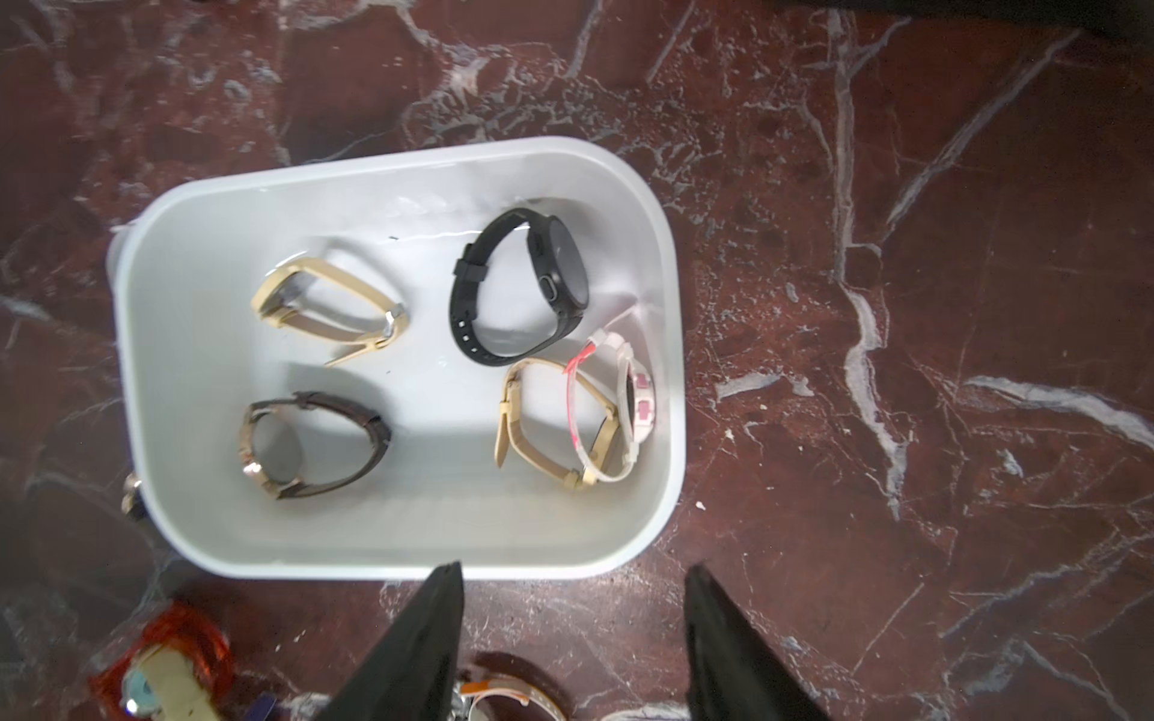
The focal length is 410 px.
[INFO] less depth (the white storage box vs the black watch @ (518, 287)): white storage box
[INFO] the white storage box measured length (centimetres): 24.7
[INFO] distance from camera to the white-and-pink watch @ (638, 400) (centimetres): 18.2
